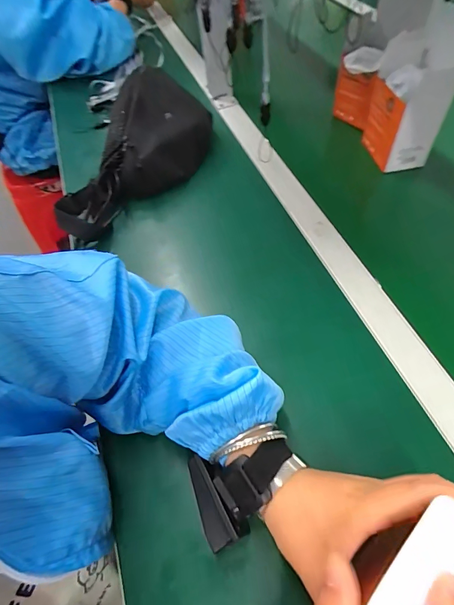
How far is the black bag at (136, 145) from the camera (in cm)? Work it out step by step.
Opposite edges: (175, 80), (84, 244)
Actual size ≈ 28.1 cm
Size in the image = √((175 - 84)² + (244 - 80)²) = 188 px
Focal length ≈ 350 px
Distance = focal length × actual size / size in the image = 350 × 28.1 / 188 = 52.3 cm
